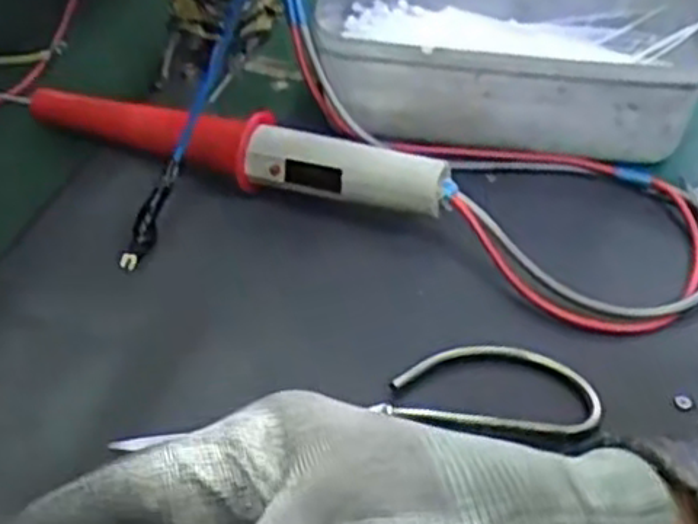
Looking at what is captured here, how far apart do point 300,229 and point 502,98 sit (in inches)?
5.27

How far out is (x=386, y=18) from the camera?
648 mm

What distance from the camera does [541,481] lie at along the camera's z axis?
9.35 inches

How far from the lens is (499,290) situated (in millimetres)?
466

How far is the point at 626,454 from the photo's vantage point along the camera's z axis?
0.258m

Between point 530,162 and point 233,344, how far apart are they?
0.204 metres

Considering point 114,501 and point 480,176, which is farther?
point 480,176

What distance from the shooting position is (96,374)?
42.8 centimetres

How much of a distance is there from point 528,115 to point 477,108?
0.092 ft

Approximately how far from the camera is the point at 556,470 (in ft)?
0.801

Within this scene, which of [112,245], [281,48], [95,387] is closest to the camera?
[95,387]

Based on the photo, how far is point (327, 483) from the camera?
0.222 metres

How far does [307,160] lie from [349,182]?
2.6 centimetres

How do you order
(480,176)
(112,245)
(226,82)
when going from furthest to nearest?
(226,82), (480,176), (112,245)

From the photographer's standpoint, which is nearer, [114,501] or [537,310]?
[114,501]

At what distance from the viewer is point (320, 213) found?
49.6 centimetres

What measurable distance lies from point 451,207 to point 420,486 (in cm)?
26.6

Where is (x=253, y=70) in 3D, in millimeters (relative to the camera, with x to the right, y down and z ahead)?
(-62, -124, 614)

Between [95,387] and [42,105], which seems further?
[42,105]

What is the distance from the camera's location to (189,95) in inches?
24.03

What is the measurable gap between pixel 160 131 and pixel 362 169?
0.128 metres

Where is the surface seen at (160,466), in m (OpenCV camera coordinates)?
(-0.048, 0.052, 0.239)

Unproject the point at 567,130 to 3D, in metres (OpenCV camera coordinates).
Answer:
(0.122, -0.073, 0.536)
